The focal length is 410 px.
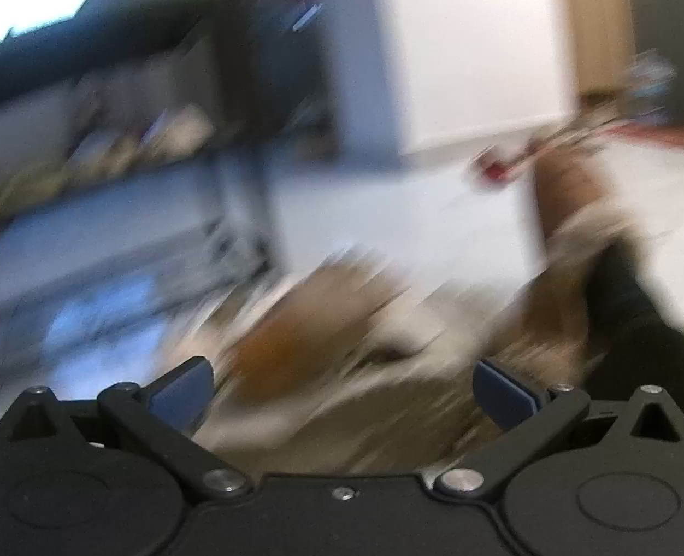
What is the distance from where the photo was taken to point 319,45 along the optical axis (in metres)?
1.147

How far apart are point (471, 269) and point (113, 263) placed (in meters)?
0.611

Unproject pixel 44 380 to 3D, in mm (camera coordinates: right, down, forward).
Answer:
(-372, 130, 398)

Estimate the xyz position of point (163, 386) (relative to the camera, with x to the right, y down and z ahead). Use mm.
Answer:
(-46, 28, 95)

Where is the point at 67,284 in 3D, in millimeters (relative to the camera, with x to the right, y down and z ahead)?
(-506, 14, 629)

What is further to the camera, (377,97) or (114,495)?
(377,97)

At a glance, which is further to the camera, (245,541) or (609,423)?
(609,423)

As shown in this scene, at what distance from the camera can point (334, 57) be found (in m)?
1.124

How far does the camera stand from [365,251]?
1.833ft

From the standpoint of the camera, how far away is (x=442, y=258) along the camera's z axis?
51.6cm

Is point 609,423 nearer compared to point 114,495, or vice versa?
point 114,495

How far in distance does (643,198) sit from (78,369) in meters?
0.936

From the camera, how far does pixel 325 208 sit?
729 millimetres

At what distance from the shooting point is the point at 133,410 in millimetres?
75

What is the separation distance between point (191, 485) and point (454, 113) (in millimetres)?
1423

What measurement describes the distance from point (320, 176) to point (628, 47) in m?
2.335

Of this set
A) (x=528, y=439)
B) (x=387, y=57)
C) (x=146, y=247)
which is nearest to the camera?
(x=528, y=439)

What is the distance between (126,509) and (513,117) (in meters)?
1.721

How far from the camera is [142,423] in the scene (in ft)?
0.230

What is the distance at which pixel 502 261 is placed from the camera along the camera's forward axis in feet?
1.592

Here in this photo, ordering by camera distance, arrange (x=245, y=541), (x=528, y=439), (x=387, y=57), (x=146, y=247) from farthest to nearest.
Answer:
(x=387, y=57), (x=146, y=247), (x=528, y=439), (x=245, y=541)

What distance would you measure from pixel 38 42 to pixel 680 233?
3.608 feet

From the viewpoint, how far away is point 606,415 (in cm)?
7.4
